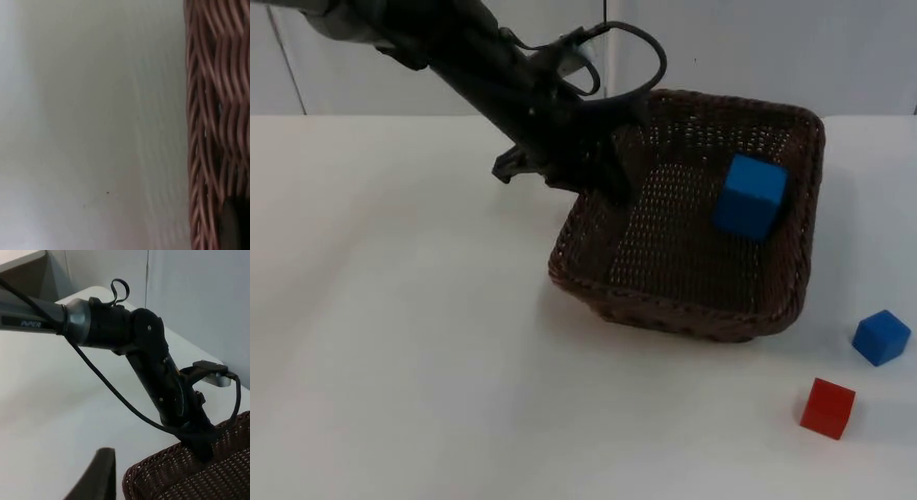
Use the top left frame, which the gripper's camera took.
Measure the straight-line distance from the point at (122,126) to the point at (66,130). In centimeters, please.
approximately 3.0 centimeters
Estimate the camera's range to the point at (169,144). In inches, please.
approximately 6.4 inches
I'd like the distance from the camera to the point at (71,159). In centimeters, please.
approximately 15.3 centimeters
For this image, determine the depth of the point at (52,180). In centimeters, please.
approximately 14.9 centimeters
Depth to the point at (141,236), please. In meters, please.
approximately 0.169 meters
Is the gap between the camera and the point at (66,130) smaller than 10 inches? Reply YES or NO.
YES
